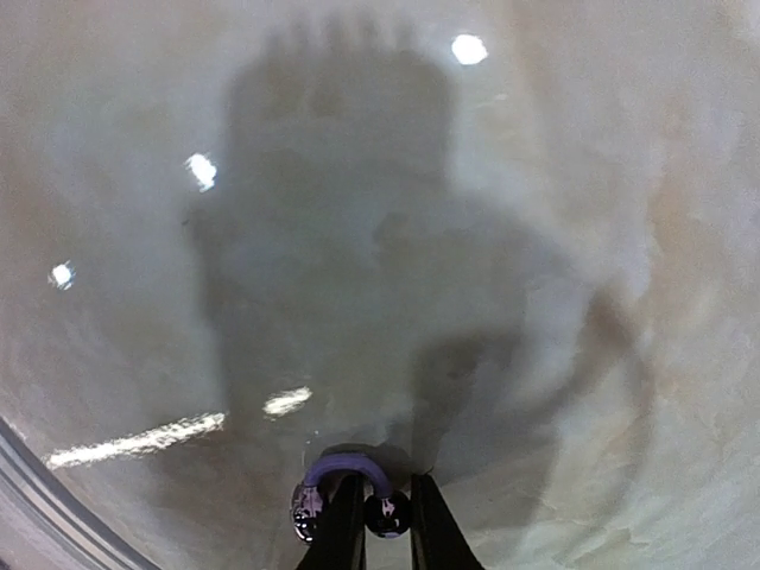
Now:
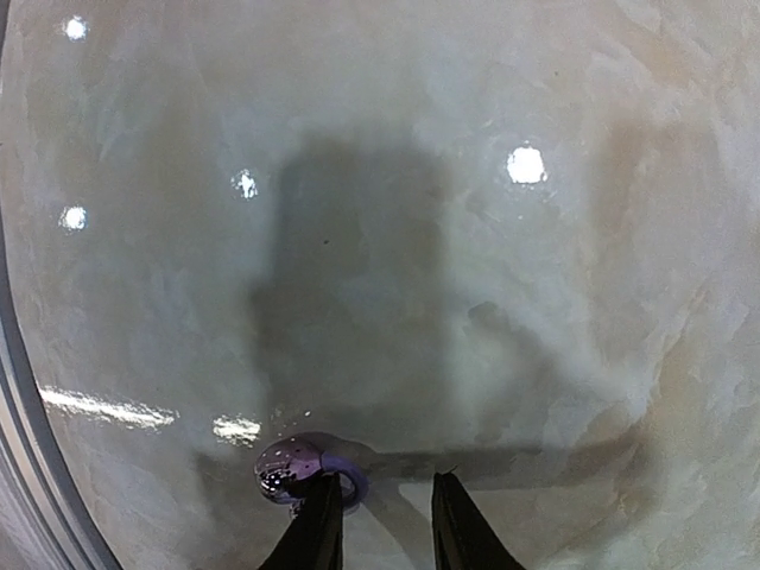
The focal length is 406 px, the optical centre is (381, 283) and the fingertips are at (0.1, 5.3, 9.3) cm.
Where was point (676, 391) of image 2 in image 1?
[682, 243]
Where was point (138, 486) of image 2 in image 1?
[166, 524]
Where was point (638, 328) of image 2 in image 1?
[603, 181]
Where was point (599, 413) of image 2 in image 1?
[592, 298]
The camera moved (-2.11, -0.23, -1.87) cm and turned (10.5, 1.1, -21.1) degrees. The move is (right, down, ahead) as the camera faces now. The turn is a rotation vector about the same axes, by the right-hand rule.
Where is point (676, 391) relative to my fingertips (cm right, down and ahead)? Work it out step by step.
In image 1: (682, 243)
Lens distortion: too large to triangulate
Estimated depth ≈ 8.3 cm
Right of the camera ≈ 7.6 cm
Down from the camera ≈ 2.8 cm
Offset = (right, down, depth) - fingertips = (7.6, 2.8, 8.3) - (0.1, 5.3, 9.3) = (7.5, -2.5, -1.0) cm
Is that point where the fingertips would close? no
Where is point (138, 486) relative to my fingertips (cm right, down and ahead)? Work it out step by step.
In image 1: (166, 524)
Lens distortion: too large to triangulate
Estimated depth ≈ 11.9 cm
Right of the camera ≈ -9.1 cm
Down from the camera ≈ 7.5 cm
Offset = (right, down, depth) - fingertips = (-9.1, 7.5, 11.9) - (0.1, 5.3, 9.3) = (-9.2, 2.2, 2.6) cm
Is that point where the fingertips would close? no
